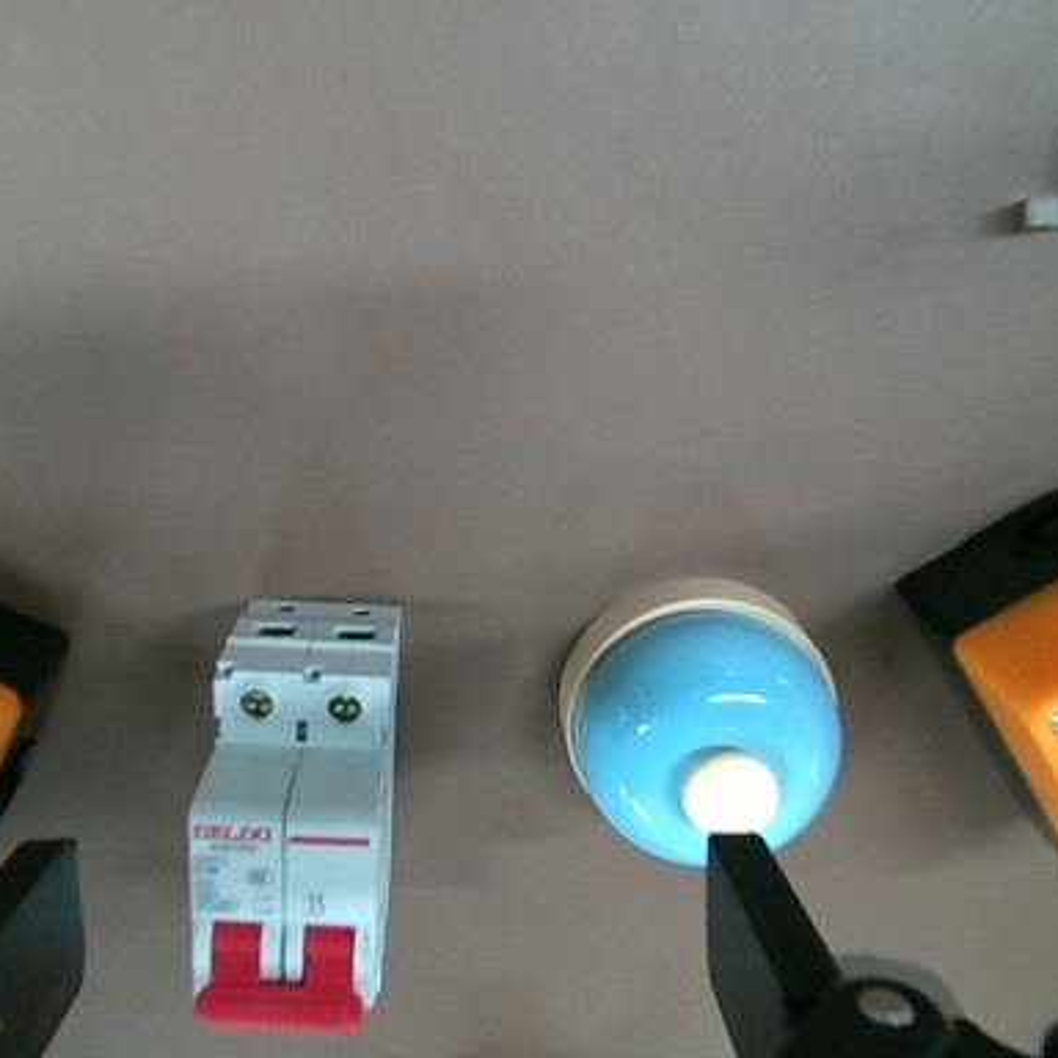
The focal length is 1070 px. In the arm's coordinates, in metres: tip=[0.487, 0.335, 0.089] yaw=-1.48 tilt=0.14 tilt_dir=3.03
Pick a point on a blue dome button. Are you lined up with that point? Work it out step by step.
Blue dome button: pixel (703, 723)
Spot straight below the gripper: (425, 616)
Gap right in the picture ≈ 0.059 m
Gap up in the picture ≈ -0.009 m
Picture right, in the arm's axes = (cos(yaw), sin(yaw)) = (cos(-1.48), sin(-1.48)) = (0.091, -0.996)
Picture up, in the arm's axes = (-sin(yaw), cos(yaw)) = (0.996, 0.091)
Move = gap right · picture right + gap up · picture up = 0.059 · (0.091, -0.996) + (-0.009) · (0.996, 0.091) = (-0.004, -0.060) m
Goal = tip + move = (0.487, 0.335) + (-0.004, -0.060) = (0.483, 0.275) m
Length of the move = √((-0.004)² + (-0.060)²) = 0.060 m
Lined up (within 0.02 m)? 0.060 ≥ 0.02, so no
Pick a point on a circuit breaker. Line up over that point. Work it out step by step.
Circuit breaker: pixel (293, 800)
Spot straight below the gripper: (425, 616)
Gap right in the picture ≈ -0.021 m
Gap up in the picture ≈ -0.012 m
Picture right, in the arm's axes = (cos(yaw), sin(yaw)) = (cos(-1.48), sin(-1.48)) = (0.091, -0.996)
Picture up, in the arm's axes = (-sin(yaw), cos(yaw)) = (0.996, 0.091)
Move = gap right · picture right + gap up · picture up = -0.021 · (0.091, -0.996) + (-0.012) · (0.996, 0.091) = (-0.014, 0.020) m
Goal = tip + move = (0.487, 0.335) + (-0.014, 0.020) = (0.473, 0.355) m
Length of the move = √((-0.014)² + 0.020²) = 0.024 m
Lined up before the move (within 0.02 m)? 0.024 ≥ 0.02, so no
